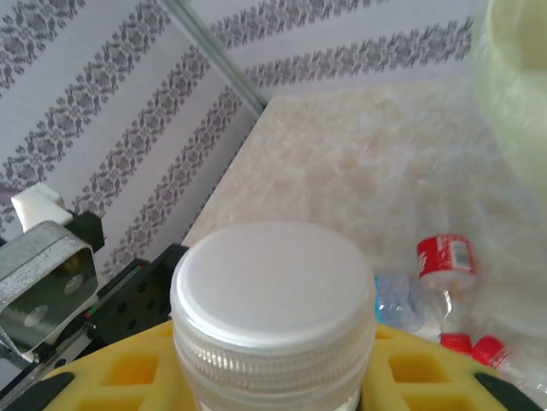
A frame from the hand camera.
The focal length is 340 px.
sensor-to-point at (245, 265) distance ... 0.070 m
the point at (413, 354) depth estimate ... 0.071 m
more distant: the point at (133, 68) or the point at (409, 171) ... the point at (133, 68)
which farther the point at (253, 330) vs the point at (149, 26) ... the point at (149, 26)
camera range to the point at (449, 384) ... 0.060 m
